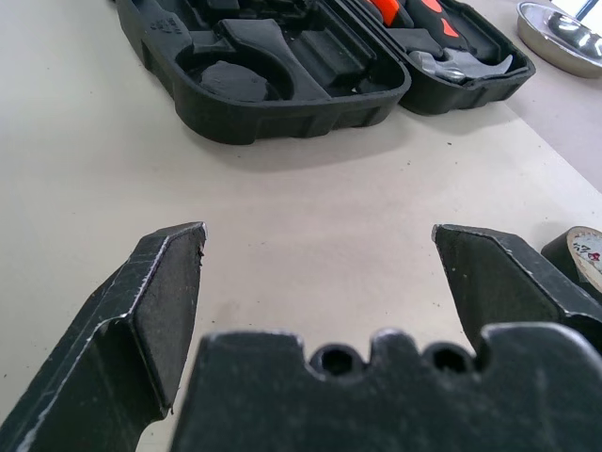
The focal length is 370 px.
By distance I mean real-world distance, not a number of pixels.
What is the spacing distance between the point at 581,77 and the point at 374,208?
15.48 inches

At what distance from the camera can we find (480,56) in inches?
11.38

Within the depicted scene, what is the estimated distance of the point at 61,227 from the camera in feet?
0.415

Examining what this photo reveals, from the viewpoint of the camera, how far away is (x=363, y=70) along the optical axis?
23.1cm

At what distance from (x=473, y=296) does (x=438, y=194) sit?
0.422ft

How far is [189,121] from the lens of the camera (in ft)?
0.565

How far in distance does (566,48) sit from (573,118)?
153mm

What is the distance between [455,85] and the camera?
23.9cm

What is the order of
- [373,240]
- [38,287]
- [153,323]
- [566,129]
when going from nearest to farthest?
1. [153,323]
2. [38,287]
3. [373,240]
4. [566,129]

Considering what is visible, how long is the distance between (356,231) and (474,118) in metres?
0.168

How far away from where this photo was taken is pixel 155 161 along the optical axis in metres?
0.156

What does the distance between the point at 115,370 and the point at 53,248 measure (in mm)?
83

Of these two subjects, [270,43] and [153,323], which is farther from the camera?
[270,43]

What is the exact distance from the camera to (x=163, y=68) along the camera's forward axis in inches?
6.84

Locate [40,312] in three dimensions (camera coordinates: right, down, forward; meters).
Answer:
(-0.076, 0.027, 0.109)

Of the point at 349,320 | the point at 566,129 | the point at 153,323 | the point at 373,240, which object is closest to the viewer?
the point at 153,323

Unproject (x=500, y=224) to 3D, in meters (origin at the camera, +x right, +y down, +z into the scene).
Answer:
(0.112, 0.002, 0.204)

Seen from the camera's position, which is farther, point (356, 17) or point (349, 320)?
point (356, 17)

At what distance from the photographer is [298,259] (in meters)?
0.149

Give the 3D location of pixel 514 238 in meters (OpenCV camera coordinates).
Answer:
(0.046, 0.004, 0.078)

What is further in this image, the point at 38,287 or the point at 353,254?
the point at 353,254

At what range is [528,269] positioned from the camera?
0.067m

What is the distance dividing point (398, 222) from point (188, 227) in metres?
0.115
